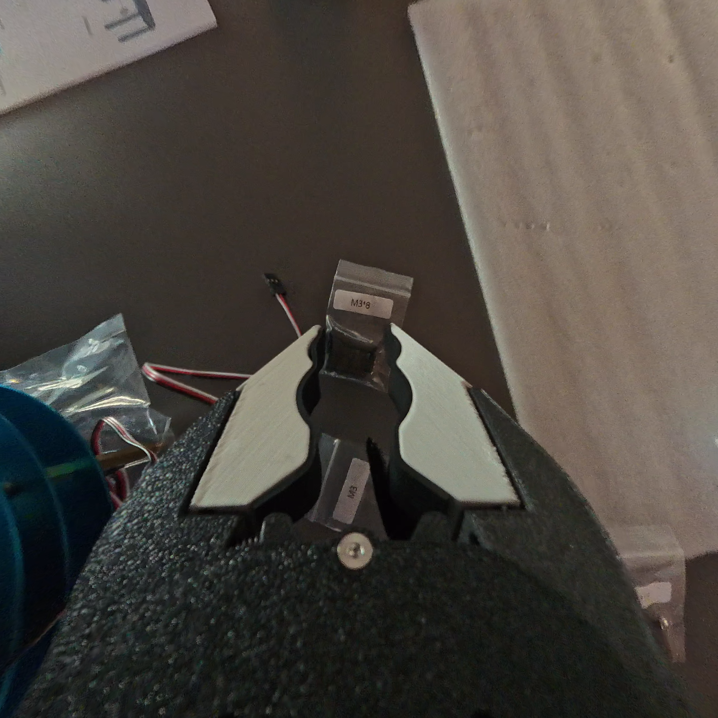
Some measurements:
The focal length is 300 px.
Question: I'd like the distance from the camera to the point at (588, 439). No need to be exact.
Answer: Approximately 144 millimetres

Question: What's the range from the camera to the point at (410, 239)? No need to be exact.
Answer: Approximately 160 millimetres

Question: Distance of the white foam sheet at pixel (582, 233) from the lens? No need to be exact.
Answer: Approximately 154 millimetres

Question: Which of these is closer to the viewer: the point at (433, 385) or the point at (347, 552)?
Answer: The point at (347, 552)

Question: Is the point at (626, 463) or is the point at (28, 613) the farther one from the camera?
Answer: The point at (626, 463)

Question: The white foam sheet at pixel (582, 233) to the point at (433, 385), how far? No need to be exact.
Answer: Approximately 131 millimetres

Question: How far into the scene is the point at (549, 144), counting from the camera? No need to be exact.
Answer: Approximately 159 millimetres

